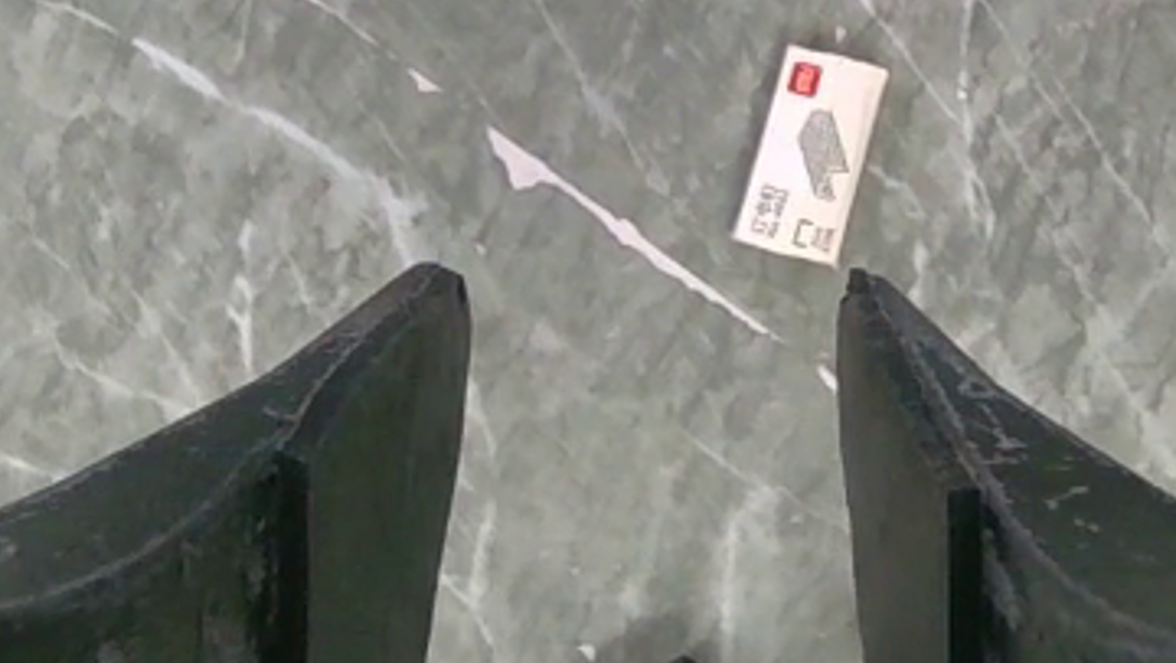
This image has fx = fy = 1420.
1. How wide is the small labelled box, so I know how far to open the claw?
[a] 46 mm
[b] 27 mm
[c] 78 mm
b
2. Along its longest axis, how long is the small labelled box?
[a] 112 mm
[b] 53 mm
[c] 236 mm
b
